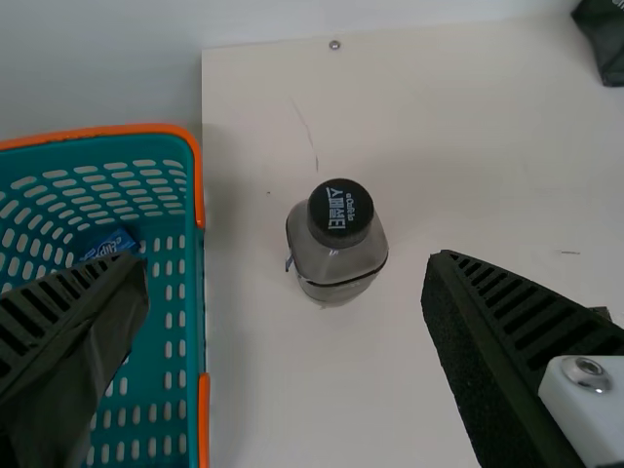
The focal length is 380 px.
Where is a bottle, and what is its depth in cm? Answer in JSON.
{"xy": [334, 231], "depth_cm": 21.2}
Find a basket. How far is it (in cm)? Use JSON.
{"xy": [72, 185], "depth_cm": 44.6}
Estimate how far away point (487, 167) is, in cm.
41.8
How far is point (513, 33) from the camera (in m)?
0.486
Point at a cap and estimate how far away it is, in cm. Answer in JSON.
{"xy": [341, 209], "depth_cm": 21.5}
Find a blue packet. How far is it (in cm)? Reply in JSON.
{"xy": [118, 241], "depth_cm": 51.6}
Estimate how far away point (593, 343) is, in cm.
7.3
